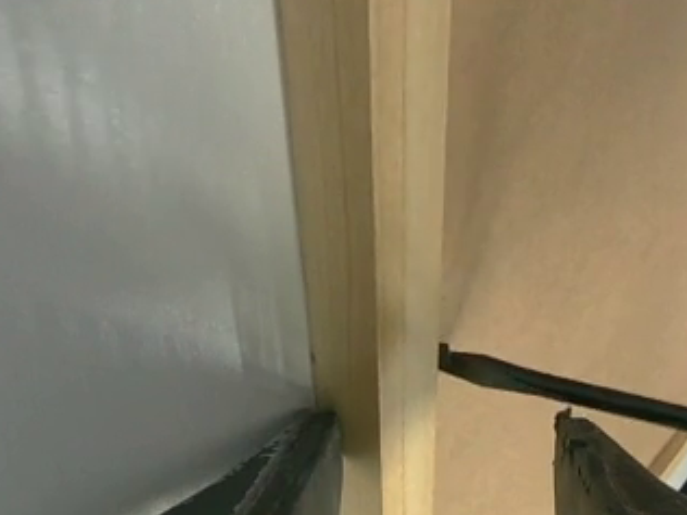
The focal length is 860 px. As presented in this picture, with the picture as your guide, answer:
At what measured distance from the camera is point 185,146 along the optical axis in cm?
10.4

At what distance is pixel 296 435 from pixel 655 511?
0.179 feet

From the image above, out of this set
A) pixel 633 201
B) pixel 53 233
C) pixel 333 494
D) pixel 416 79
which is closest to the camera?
pixel 53 233

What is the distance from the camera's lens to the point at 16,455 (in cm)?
10.3

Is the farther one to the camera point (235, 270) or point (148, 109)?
point (235, 270)

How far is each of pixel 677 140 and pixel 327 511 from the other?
13.9 centimetres

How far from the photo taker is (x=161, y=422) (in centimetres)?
12.0

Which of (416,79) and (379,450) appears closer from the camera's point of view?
(416,79)

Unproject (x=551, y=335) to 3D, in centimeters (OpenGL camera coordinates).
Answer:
(5.0, -1.9, -20.0)

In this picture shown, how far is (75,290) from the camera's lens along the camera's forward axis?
10.0 cm

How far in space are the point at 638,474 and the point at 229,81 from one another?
0.228ft

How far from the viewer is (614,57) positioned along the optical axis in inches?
6.55

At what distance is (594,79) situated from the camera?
6.49 inches

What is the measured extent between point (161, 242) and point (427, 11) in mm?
45

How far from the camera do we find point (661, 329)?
0.272 metres

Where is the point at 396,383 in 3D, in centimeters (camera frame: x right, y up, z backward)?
(0.9, -2.2, -14.6)

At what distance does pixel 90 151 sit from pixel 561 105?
9.5 centimetres

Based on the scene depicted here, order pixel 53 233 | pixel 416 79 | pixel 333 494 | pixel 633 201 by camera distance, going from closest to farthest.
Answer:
pixel 53 233, pixel 416 79, pixel 333 494, pixel 633 201

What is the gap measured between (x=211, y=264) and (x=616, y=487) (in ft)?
0.193

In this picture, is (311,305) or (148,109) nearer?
(148,109)

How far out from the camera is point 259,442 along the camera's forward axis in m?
0.140

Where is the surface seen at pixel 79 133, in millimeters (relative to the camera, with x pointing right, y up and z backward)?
(-27, 12, -92)

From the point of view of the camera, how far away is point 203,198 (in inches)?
4.30
